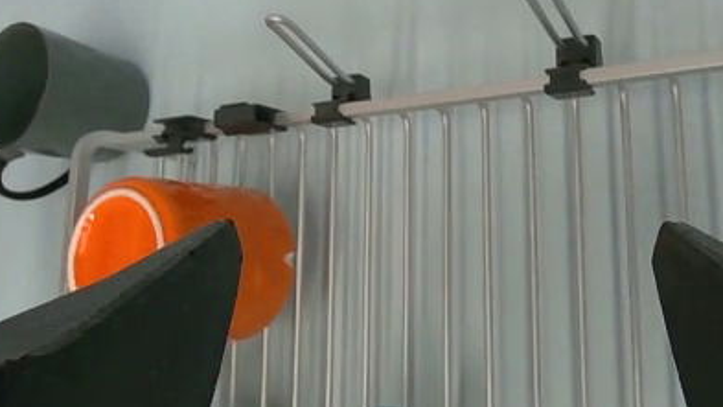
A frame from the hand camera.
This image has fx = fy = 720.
To look directly at the dish rack near [473, 225], should a person facing the camera head-on turn right or left? Answer in JSON.
Answer:
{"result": "left"}
Trimming the picture strip by strip from its top, does the orange cup near [135, 216] survive longer than the dark cup near [48, 89]? Answer in JSON.
Answer:
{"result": "yes"}
If you spun the picture half a turn, which of the orange cup near [135, 216] or the dark cup near [48, 89] would sit higher in the frame? Answer in JSON.
Answer:
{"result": "the orange cup"}
